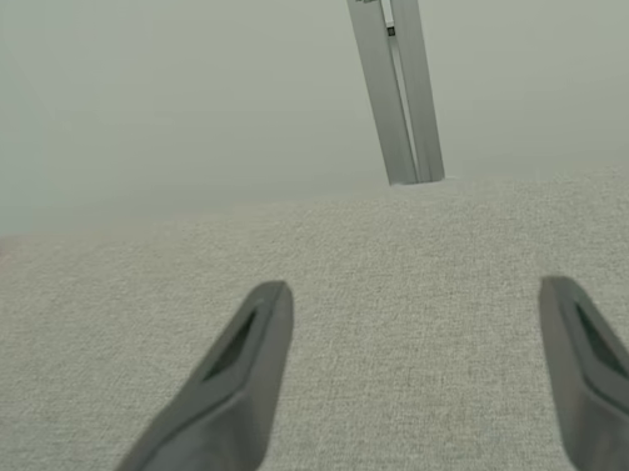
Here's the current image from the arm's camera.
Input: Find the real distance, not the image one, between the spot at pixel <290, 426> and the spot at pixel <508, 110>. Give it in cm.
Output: 55.7 centimeters
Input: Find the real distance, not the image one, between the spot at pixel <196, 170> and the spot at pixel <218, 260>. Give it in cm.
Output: 47.0 centimeters
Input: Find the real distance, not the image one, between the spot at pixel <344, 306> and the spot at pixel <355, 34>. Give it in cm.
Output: 47.6 centimeters
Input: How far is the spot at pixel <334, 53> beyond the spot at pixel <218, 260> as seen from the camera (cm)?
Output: 31.4 centimeters
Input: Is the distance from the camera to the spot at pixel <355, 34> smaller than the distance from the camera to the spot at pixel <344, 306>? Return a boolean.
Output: False
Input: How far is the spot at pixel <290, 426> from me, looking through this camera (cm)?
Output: 26.8 centimeters
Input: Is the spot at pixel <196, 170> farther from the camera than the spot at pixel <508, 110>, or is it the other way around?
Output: The spot at pixel <196, 170>
